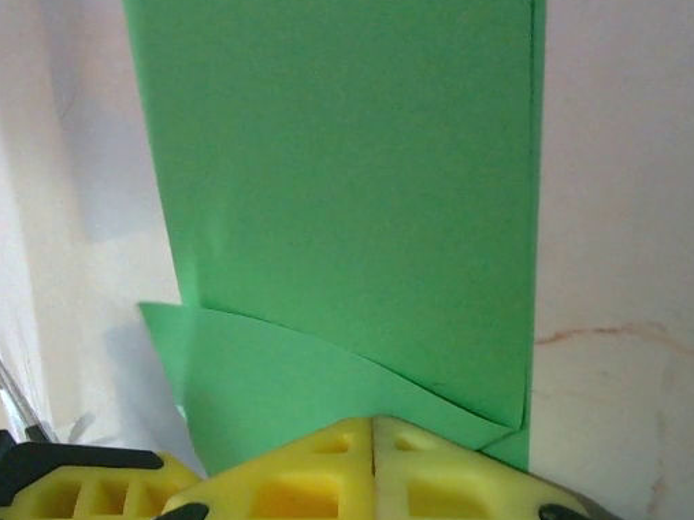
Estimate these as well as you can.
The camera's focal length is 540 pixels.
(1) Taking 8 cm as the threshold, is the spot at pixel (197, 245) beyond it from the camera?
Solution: yes
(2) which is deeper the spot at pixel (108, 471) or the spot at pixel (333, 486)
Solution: spot at pixel (108, 471)
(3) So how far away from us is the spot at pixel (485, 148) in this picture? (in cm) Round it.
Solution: 6
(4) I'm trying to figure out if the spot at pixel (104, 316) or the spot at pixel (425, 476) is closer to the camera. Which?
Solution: spot at pixel (425, 476)
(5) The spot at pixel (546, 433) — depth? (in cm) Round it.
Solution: 7
